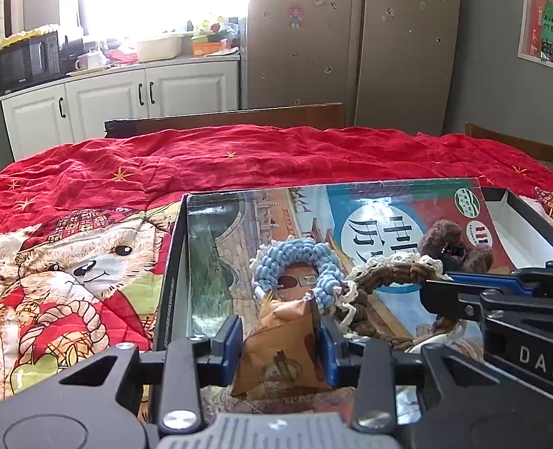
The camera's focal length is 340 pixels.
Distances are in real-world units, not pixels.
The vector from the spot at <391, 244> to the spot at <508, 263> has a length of 113 mm.
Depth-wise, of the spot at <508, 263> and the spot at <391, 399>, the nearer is the spot at <391, 399>.
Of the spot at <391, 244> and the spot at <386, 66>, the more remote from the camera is the spot at <386, 66>.
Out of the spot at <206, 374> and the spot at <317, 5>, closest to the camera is the spot at <206, 374>.
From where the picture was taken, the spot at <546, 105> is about 829 mm away.
